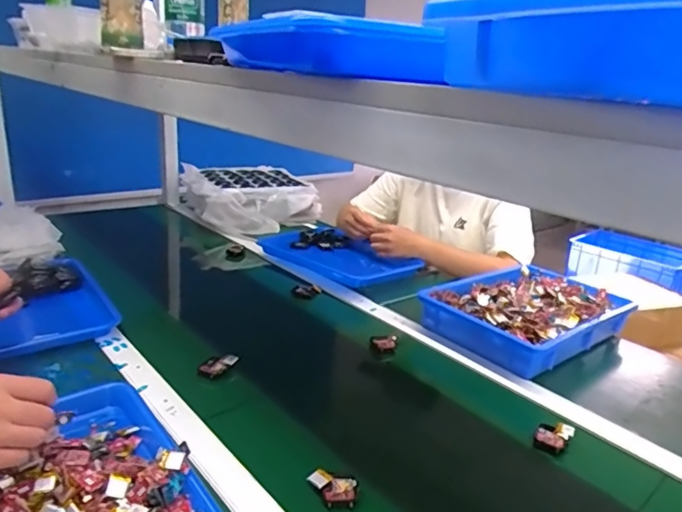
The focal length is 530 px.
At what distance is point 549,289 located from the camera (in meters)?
0.970

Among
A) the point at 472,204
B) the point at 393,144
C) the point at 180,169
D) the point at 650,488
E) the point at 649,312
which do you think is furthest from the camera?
the point at 649,312

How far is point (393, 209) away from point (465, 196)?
0.204 m

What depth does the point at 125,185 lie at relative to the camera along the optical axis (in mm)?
2076

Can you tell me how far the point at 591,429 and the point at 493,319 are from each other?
21.3 centimetres

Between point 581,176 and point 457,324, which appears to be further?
point 457,324

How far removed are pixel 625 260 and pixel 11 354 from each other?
2599 mm

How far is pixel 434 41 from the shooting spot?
296 millimetres

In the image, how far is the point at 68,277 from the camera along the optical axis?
94.2 centimetres

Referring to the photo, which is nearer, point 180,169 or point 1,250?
point 1,250

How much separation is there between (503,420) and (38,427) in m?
0.596

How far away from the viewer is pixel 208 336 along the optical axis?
1.603 meters

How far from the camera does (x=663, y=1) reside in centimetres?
18.5

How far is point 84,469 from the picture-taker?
0.505 meters

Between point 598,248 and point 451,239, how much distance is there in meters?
1.646

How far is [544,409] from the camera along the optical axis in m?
0.734

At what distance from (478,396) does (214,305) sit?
3.154 ft

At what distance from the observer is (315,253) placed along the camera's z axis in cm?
121.6

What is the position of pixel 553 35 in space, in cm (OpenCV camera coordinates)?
(9.4, -9.7, 23.1)

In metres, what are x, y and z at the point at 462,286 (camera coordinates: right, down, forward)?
(0.222, 0.055, 0.959)

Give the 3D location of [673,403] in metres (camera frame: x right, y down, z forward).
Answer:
(0.476, 0.211, 0.753)

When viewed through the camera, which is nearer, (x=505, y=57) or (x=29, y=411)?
(x=505, y=57)

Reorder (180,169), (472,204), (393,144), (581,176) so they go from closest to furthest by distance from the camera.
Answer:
(581,176) < (393,144) < (472,204) < (180,169)
